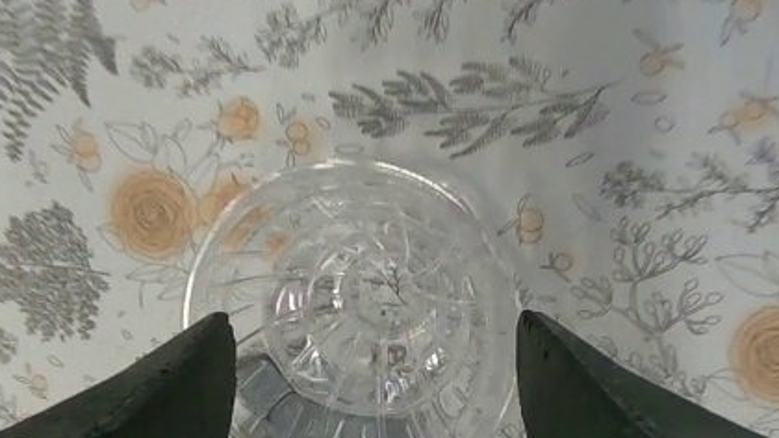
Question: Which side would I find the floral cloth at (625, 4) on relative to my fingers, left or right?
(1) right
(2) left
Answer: 1

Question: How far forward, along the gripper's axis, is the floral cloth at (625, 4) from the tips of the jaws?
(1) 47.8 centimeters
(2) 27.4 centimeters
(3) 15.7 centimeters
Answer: 3

